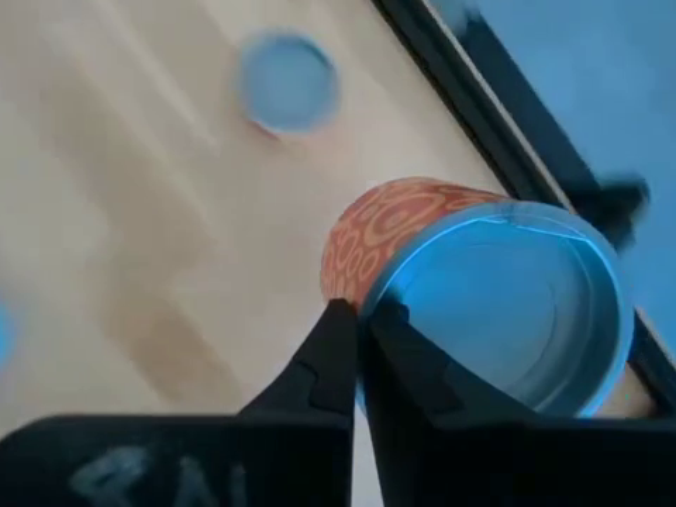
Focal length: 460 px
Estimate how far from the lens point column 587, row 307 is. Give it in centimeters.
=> 11.9 cm.
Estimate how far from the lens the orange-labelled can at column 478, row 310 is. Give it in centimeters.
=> 12.0 cm.
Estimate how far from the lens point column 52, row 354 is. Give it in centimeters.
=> 29.5 cm.
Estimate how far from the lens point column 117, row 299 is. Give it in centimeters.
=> 30.2 cm.
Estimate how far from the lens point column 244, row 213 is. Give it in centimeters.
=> 31.7 cm.
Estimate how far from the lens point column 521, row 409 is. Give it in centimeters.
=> 6.3 cm.
